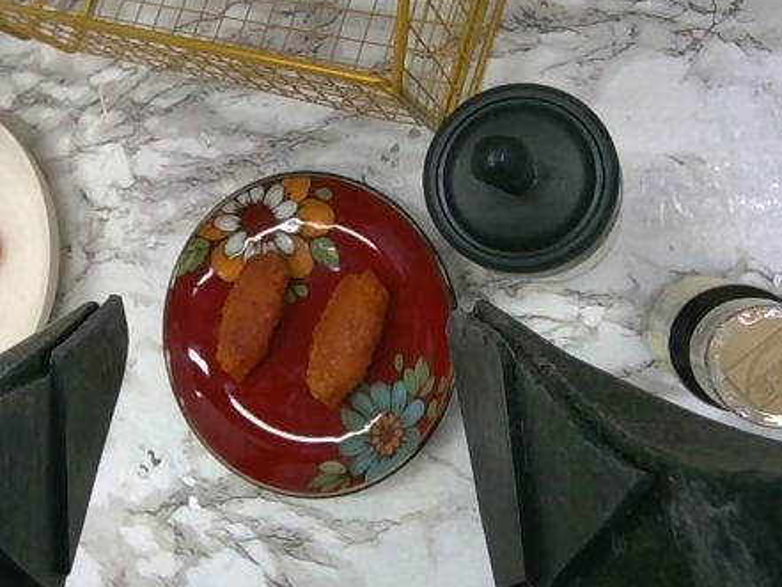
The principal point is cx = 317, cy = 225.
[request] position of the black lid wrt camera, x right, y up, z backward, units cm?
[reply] 5.6, 1.6, -19.1
